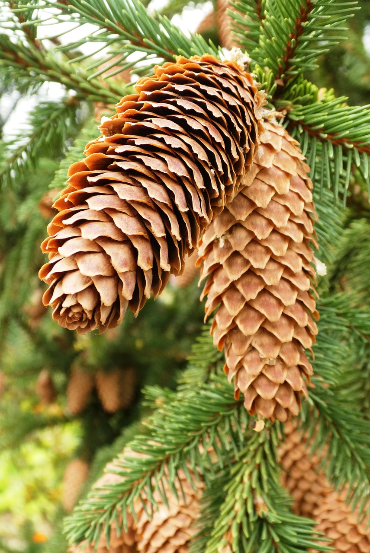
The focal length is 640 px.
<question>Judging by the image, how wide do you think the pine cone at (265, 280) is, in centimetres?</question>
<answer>4.4cm wide.</answer>
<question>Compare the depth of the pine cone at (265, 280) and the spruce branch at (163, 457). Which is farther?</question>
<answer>Probably the spruce branch.</answer>
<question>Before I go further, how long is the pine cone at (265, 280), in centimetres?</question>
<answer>11.6cm, roughly.</answer>
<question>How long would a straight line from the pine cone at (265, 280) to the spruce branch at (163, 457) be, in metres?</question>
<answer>Just about 0.099m.</answer>
